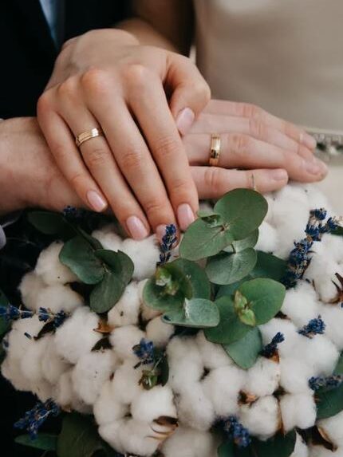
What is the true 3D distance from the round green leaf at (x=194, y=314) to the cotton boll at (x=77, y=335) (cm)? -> ~7.5 centimeters
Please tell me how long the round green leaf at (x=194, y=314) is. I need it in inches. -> ~1.2 inches
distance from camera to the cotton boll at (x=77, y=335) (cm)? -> ~47.9 centimeters
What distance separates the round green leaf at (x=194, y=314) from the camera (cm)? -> ~45.2 centimeters
